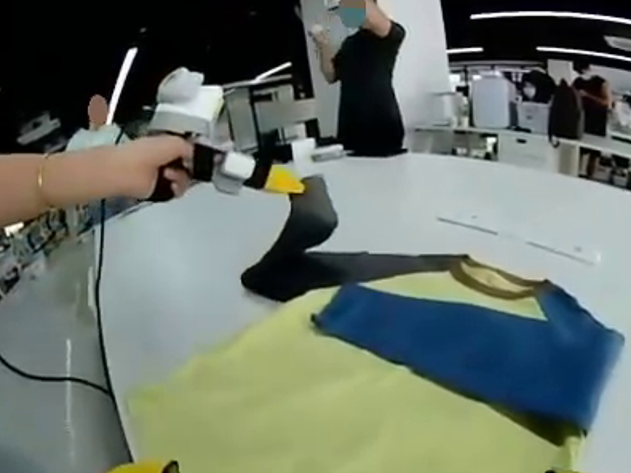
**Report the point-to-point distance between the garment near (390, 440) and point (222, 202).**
95.4 cm

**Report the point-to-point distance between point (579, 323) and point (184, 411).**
39.8 cm

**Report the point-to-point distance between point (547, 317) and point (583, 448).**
15.8 cm

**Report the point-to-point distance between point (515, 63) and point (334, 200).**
584.1 cm

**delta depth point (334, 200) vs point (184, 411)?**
53.8 cm

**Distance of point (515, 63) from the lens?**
457.0 cm

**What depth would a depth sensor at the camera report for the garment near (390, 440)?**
20.2 cm

